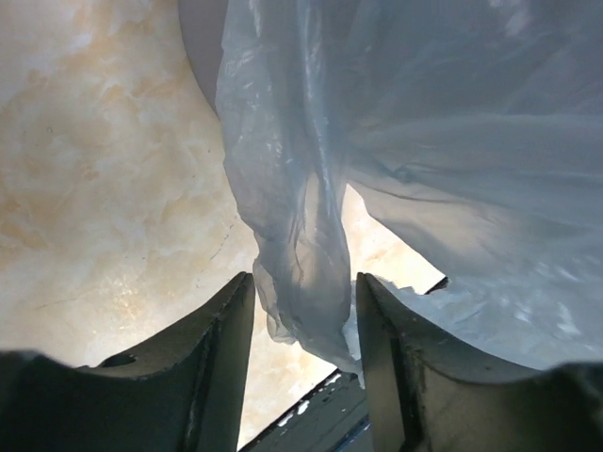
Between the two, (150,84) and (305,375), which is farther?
(305,375)

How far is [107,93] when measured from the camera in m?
0.22

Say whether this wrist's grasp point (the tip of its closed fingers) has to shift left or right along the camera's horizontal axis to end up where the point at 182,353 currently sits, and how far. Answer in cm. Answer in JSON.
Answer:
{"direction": "left", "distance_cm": 2.3}

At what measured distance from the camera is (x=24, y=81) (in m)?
0.20

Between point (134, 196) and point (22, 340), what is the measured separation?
95 millimetres

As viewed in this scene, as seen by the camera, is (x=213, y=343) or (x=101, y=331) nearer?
(x=213, y=343)

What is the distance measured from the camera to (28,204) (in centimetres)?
20.6

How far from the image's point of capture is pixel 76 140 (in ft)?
0.70

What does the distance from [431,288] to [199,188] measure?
0.24m

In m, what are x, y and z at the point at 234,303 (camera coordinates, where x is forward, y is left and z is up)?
(0.113, 0.019, -0.021)

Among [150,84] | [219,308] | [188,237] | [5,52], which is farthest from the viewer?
[188,237]

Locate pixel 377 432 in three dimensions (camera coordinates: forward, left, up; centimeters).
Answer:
(10.8, -2.0, -5.6)

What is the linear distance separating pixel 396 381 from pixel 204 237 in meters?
0.19

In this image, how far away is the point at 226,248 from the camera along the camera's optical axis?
267 mm

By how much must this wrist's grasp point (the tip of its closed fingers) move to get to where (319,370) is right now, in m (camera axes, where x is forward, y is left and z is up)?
(0.174, -0.014, -0.096)

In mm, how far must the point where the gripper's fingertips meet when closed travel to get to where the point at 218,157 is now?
134

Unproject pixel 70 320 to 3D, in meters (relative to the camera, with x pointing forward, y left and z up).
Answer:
(0.224, 0.128, -0.052)

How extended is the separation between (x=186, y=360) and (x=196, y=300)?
19.6cm

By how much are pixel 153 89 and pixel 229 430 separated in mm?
191

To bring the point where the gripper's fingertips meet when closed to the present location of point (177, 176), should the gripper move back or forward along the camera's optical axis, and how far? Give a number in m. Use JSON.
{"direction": "forward", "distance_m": 0.095}

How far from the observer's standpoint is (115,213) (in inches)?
9.00

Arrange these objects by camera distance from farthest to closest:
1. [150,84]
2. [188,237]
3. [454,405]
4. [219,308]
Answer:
1. [188,237]
2. [150,84]
3. [219,308]
4. [454,405]

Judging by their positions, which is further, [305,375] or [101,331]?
[305,375]

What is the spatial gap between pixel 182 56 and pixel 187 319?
0.622 feet

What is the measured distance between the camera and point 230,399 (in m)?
0.11

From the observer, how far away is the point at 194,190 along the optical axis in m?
0.25

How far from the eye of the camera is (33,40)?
0.20 metres
